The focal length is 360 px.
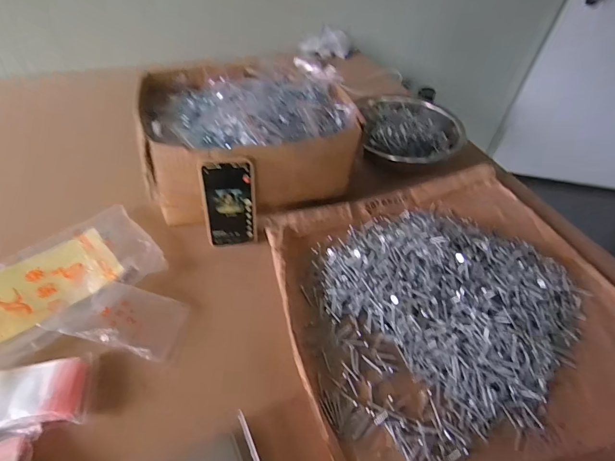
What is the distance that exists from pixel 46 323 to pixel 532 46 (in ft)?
6.13

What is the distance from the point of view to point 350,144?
23.45 inches

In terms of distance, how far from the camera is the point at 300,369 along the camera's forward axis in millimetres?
446

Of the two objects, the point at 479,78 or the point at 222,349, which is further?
the point at 479,78

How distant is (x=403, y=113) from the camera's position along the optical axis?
74.5cm

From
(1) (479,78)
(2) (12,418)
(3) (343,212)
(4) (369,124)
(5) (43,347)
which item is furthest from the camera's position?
(1) (479,78)

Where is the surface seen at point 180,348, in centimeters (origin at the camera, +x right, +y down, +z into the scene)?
(-16.9, 15.8, 47.9)

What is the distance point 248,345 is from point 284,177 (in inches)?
10.27

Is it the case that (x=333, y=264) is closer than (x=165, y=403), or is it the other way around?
(x=165, y=403)

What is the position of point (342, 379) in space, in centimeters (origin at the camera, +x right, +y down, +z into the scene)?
(4.4, 19.0, 45.7)

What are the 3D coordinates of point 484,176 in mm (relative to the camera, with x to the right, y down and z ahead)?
(359, -110, 727)

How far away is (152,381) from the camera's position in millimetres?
449

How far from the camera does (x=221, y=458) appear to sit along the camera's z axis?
0.44 metres

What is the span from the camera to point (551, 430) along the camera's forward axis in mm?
422

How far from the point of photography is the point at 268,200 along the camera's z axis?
590 mm

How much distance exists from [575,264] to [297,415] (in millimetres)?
521

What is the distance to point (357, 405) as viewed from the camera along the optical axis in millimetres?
434

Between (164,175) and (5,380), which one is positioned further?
(164,175)

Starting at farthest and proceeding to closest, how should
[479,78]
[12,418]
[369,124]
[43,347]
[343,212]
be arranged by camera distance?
[479,78] > [369,124] > [343,212] > [43,347] > [12,418]

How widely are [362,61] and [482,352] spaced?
3.209 ft

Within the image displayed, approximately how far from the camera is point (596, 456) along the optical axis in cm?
40.0

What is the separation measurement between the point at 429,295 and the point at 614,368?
0.28m

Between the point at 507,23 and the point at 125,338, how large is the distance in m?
1.86
